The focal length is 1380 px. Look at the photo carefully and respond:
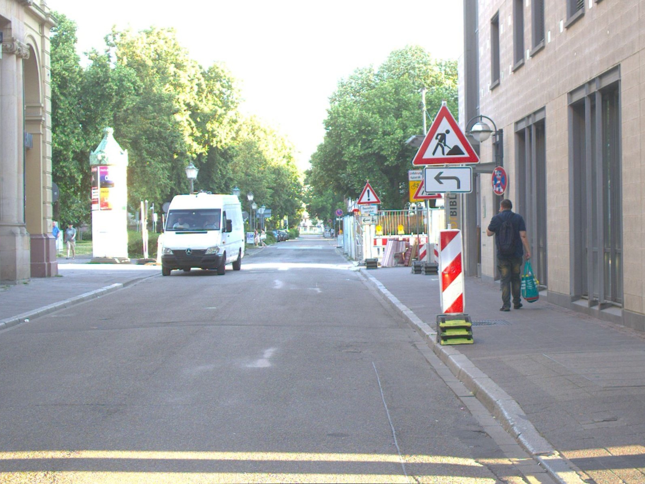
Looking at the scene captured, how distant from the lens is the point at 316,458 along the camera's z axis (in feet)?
30.1

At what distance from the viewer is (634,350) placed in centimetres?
1526

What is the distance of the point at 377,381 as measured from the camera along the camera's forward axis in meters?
13.6

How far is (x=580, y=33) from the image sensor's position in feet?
71.2

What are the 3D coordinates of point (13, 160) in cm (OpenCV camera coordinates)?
(-742, -195, 3315)

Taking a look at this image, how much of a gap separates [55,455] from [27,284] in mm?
23939

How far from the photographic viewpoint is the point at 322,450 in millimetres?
9458

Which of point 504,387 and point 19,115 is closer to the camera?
point 504,387

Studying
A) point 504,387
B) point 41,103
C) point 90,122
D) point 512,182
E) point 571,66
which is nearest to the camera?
point 504,387

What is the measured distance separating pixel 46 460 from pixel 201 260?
31909 millimetres

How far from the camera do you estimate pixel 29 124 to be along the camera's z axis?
3348 centimetres

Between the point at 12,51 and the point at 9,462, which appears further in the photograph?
the point at 12,51

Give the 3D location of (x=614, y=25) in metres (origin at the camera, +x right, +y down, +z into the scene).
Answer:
(4.05, -2.98, 19.14)

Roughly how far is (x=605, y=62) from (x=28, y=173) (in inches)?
696

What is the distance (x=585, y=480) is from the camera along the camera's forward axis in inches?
329

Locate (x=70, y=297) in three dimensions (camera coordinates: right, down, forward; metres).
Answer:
(-5.13, 1.13, 28.12)

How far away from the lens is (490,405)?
12131 mm

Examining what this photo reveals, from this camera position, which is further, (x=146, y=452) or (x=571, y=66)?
(x=571, y=66)

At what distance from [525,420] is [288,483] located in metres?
2.96

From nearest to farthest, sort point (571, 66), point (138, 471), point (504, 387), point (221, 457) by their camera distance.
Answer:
point (138, 471) < point (221, 457) < point (504, 387) < point (571, 66)

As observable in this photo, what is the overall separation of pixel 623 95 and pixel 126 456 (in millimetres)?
12240

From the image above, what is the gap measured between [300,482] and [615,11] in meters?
12.4

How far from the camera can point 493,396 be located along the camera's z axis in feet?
39.9
